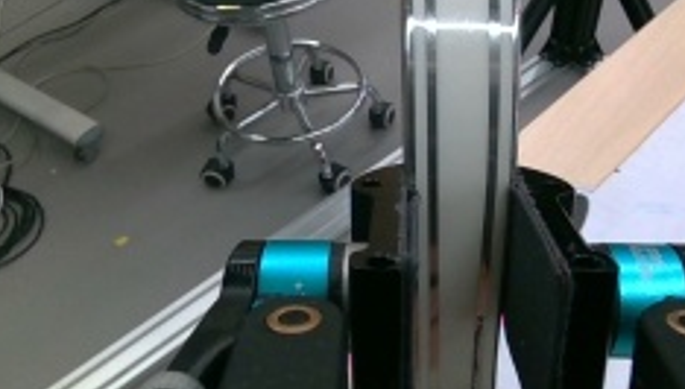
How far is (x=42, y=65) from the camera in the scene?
5.521 ft

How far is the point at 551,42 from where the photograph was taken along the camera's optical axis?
1.474 m

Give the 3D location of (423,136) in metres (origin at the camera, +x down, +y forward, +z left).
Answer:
(-0.008, 0.089, -0.012)

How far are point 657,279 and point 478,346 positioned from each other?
3.0 centimetres

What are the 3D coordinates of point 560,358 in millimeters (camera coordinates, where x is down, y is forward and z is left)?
(21, 78, -27)

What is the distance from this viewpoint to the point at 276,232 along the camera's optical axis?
4.114 ft

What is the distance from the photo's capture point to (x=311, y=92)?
135.6 cm

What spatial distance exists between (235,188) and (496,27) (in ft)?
4.174

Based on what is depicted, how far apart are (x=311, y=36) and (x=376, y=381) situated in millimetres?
1656

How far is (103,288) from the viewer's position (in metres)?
1.200

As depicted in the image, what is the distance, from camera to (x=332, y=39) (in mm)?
1662

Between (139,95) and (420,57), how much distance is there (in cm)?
157.6

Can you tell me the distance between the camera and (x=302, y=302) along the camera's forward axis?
0.076 metres

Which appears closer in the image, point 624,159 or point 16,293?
point 624,159

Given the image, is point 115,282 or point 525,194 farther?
point 115,282

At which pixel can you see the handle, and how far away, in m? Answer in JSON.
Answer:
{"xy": [458, 115], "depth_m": 0.088}

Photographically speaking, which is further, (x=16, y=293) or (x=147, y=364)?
(x=16, y=293)

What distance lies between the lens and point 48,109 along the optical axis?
1447mm
